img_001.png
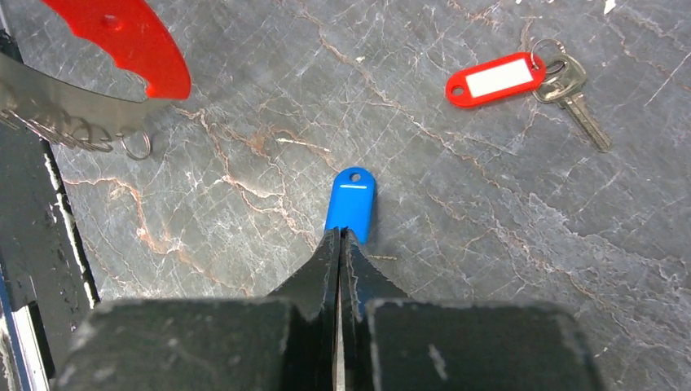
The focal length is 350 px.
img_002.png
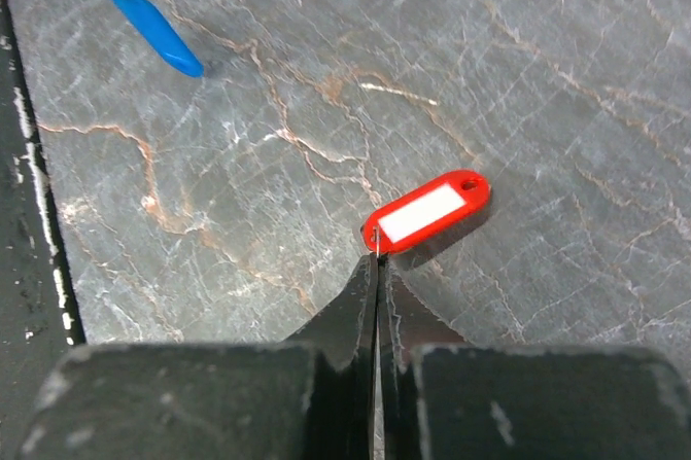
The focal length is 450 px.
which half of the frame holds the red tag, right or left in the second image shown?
Right

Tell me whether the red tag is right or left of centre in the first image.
Right

